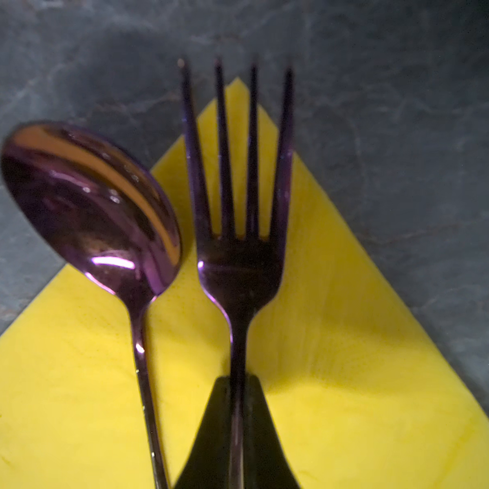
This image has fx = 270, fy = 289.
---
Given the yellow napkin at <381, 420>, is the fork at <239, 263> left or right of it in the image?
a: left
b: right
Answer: a: left
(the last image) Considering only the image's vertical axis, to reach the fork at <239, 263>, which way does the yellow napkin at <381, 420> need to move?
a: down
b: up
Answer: b: up
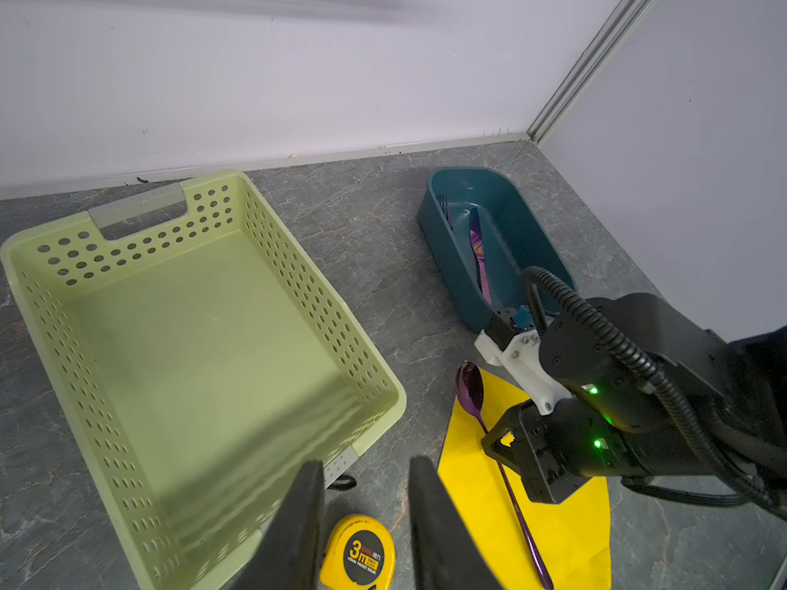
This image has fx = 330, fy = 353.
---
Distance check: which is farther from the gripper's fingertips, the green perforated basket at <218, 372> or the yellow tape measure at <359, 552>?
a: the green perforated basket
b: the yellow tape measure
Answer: a: the green perforated basket
